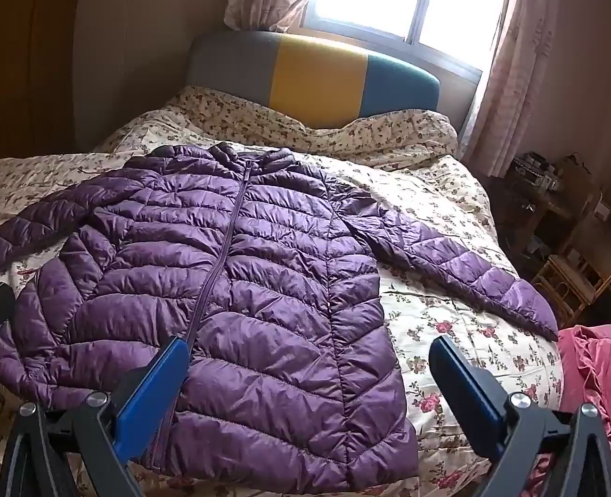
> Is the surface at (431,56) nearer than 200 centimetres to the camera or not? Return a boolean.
True
